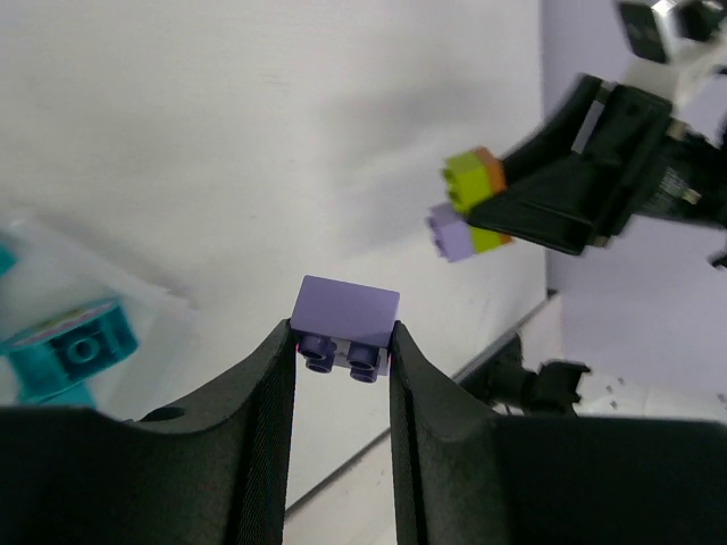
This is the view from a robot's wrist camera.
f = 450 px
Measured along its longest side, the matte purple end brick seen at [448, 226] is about 3.9 cm.
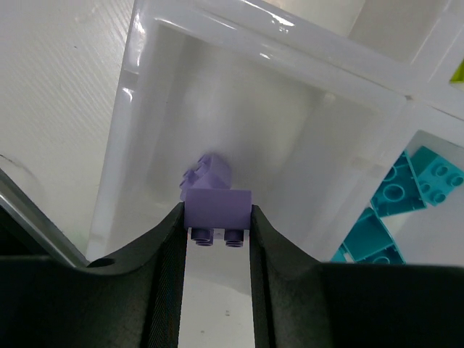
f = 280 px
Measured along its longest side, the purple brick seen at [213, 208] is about 3.1 cm.
